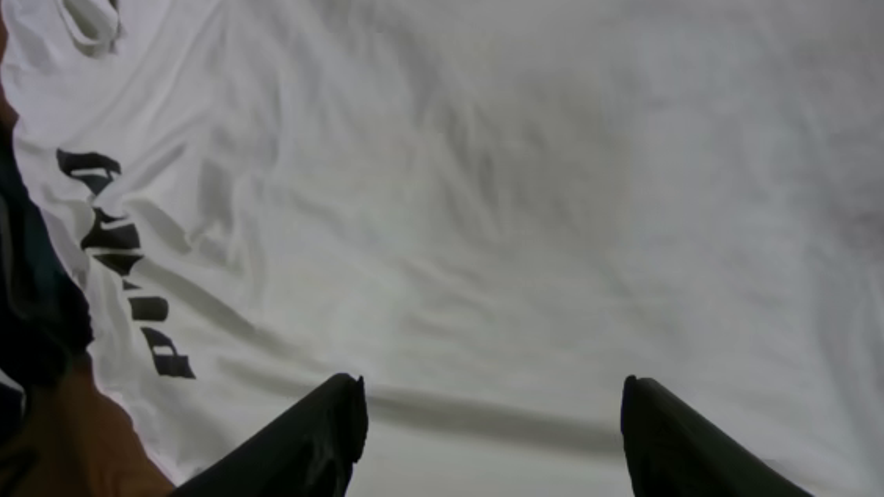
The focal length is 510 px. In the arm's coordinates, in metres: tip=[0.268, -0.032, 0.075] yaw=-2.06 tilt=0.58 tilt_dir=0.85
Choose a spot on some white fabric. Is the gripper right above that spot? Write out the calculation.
White fabric: at (532, 165)
Spot straight below the gripper: (642, 252)
Error right in the picture ~ -0.042 m
Error up in the picture ~ 0.024 m
Picture right, in the arm's axes = (cos(yaw), sin(yaw)) = (cos(-2.06), sin(-2.06)) = (-0.470, -0.883)
Picture up, in the arm's axes = (-sin(yaw), cos(yaw)) = (0.883, -0.470)
Move = error right * picture right + error up * picture up = -0.042 * (-0.470, -0.883) + 0.024 * (0.883, -0.470) = (0.041, 0.026) m
Target = tip + move = (0.268, -0.032) + (0.041, 0.026) = (0.309, -0.006) m
Length of the move = sqrt(0.041**2 + 0.026**2) = 0.049 m
Lined up (within 0.02 m)? 0.049 >= 0.02, so no
